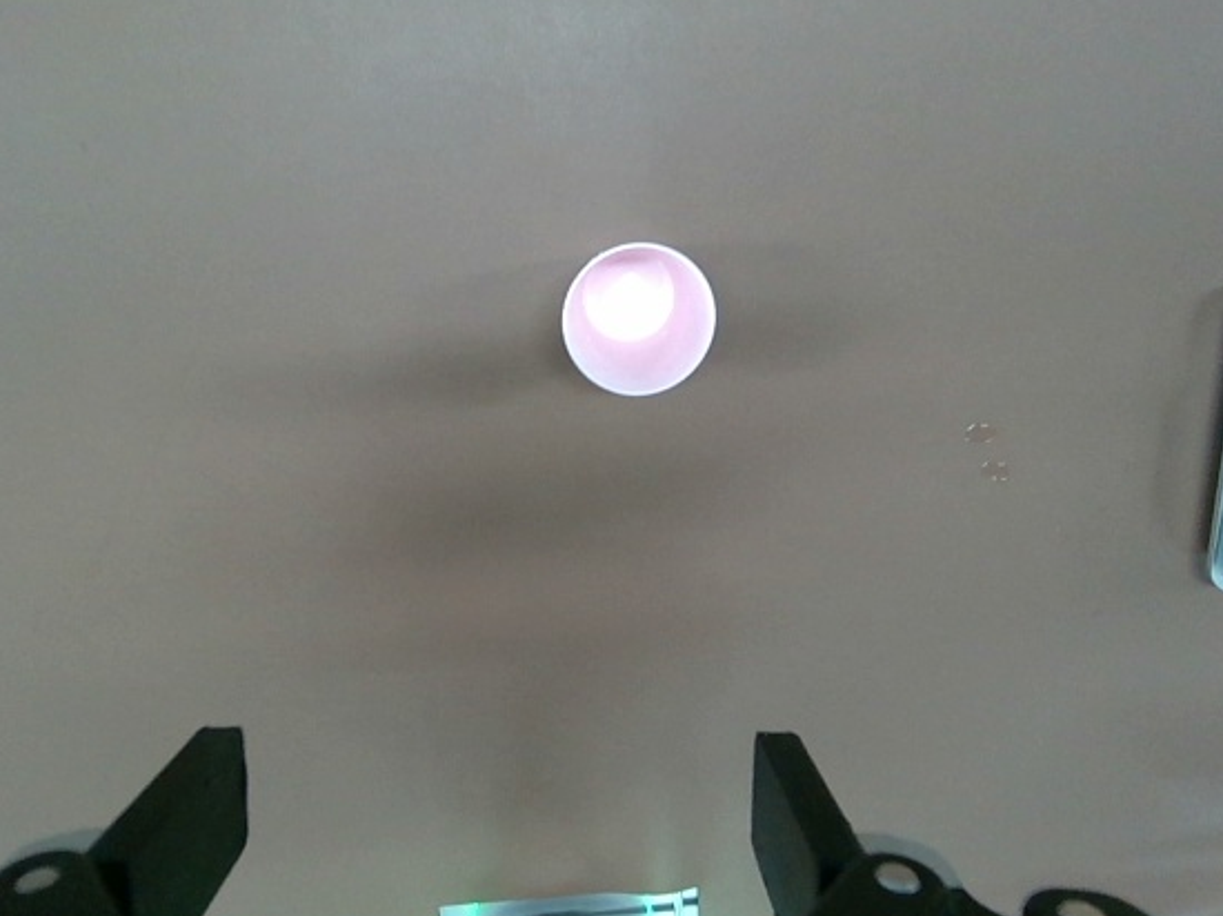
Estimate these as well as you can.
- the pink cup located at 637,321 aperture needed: 3.5 inches
